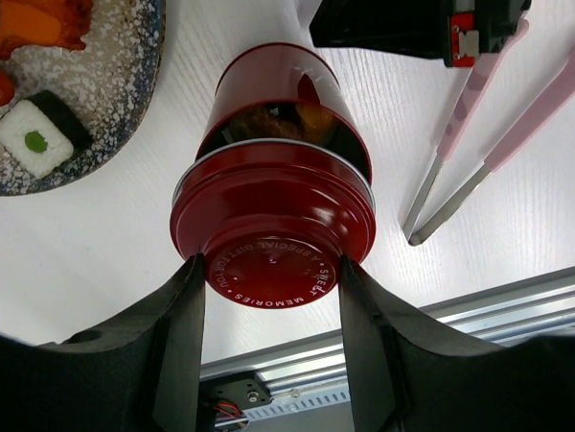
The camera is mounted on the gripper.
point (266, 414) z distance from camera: 20 in
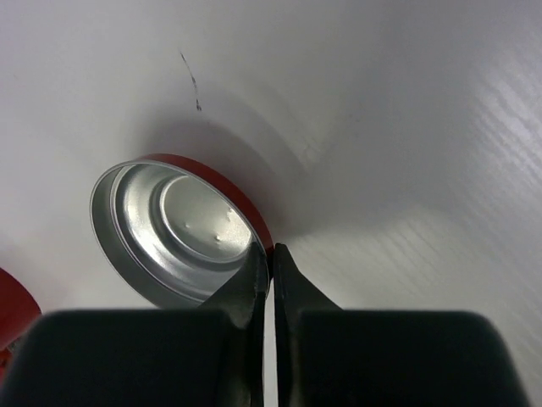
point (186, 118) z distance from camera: 6 in
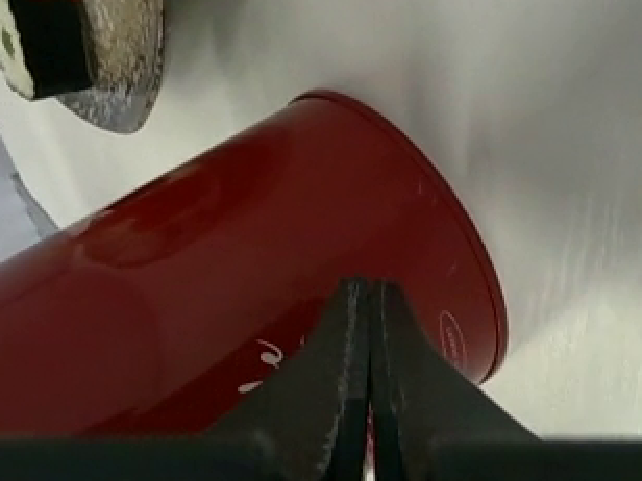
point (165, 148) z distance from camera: 13 in
